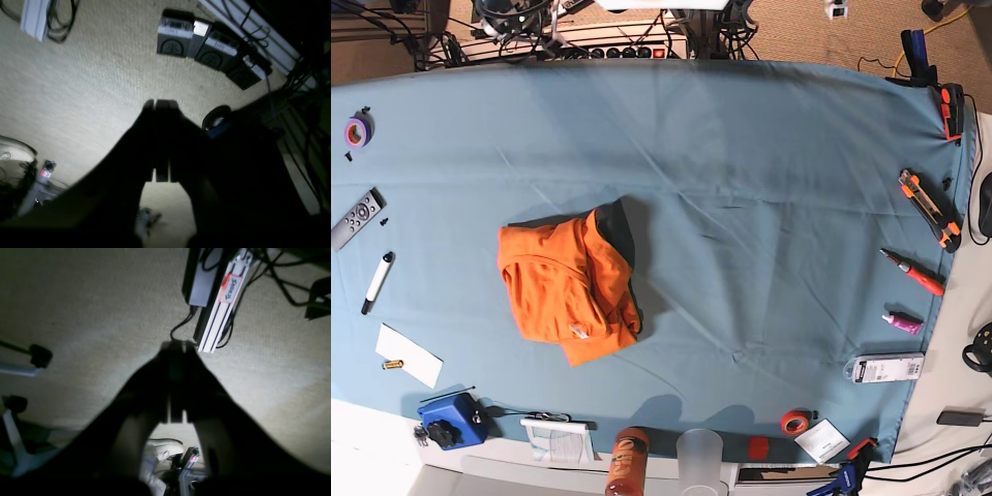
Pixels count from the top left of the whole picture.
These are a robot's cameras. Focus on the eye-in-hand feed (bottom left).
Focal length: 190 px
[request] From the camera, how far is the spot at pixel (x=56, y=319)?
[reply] I'd estimate 66.6 cm.
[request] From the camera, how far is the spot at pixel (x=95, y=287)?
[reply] I'd estimate 59.6 cm.
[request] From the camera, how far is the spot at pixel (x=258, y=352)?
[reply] I'd estimate 71.6 cm.
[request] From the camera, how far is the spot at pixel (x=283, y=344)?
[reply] I'd estimate 69.1 cm.
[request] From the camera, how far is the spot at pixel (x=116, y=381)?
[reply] I'd estimate 84.7 cm.
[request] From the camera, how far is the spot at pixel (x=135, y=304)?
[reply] I'd estimate 62.7 cm.
